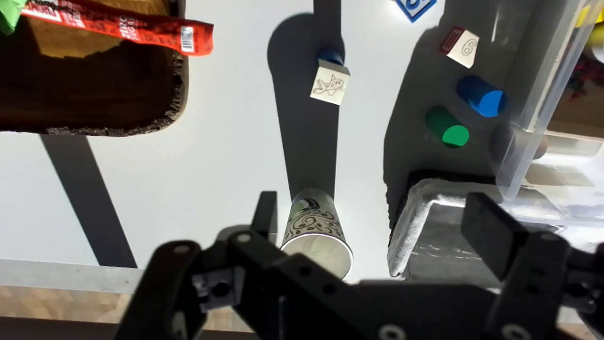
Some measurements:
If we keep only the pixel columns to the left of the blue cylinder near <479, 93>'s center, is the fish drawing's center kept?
Yes

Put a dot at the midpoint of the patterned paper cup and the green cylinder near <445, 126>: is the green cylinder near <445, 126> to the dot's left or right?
Right

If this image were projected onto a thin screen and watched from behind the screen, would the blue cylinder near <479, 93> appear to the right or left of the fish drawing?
Left

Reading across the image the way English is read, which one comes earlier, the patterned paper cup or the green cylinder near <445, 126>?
The patterned paper cup

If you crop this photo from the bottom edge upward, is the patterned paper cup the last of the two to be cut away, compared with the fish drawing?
No

